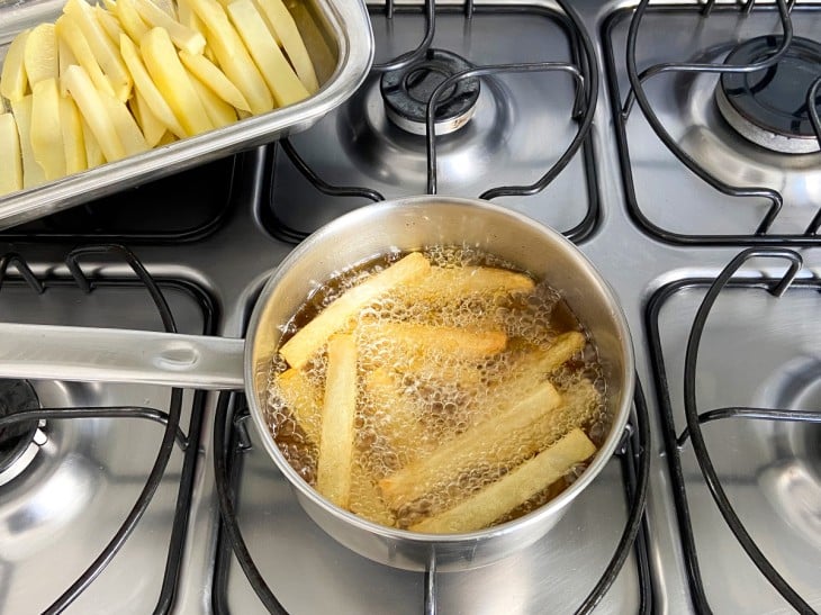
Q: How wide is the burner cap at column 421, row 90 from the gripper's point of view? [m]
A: 0.05 m
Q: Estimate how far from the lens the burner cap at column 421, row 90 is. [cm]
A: 67 cm
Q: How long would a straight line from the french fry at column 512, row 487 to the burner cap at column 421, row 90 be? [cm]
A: 26 cm
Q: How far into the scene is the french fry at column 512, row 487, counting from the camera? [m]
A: 0.52 m
